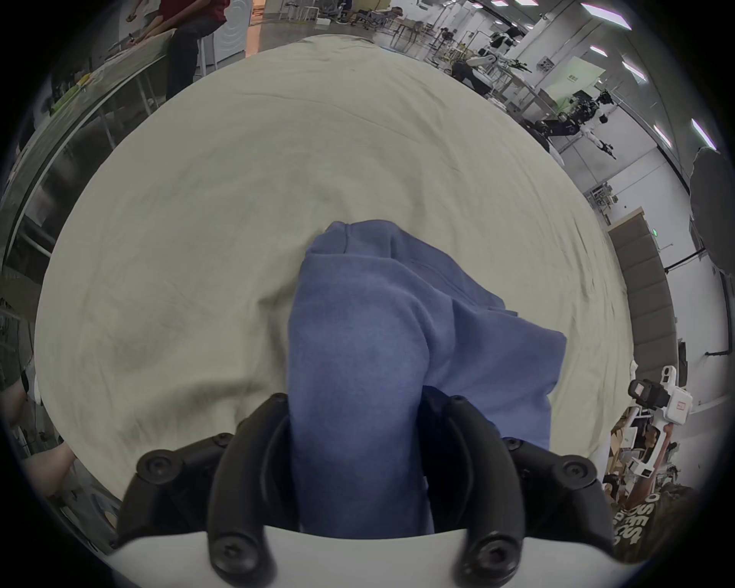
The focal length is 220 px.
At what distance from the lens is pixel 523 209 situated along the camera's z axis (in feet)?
0.823

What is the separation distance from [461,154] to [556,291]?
225mm

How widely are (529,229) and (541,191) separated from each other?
0.207 m

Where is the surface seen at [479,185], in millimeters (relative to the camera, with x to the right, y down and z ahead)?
(136, -133, 221)

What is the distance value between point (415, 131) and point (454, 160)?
6.1 cm

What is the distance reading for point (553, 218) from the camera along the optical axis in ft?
0.988

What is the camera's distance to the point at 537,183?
1.091 feet

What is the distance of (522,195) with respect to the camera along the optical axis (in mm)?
269

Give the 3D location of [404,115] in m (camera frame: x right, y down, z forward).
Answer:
(0.050, -0.244, 0.227)

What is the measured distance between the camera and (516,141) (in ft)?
1.344

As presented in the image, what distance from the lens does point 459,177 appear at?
0.210 metres

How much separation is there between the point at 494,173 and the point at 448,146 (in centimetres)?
8.4

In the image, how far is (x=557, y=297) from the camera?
219mm

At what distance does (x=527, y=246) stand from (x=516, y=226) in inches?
1.14

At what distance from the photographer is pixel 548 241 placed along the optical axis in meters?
0.255

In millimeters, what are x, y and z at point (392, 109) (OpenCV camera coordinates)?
(34, -252, 224)

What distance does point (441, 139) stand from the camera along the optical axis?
0.231 m
